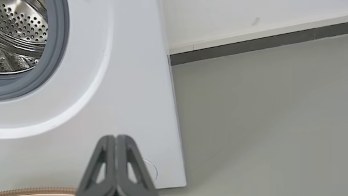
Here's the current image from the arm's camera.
- Relative to the camera, is the spot at (245,155) farther off than the spot at (142,127)?
- Yes.
- What distance is the spot at (336,42) from the camera at? Tell me briefly.
- Depth: 113.5 centimetres.
- Relative to the camera, is the spot at (264,85) farther off than the spot at (146,85)?
- Yes.
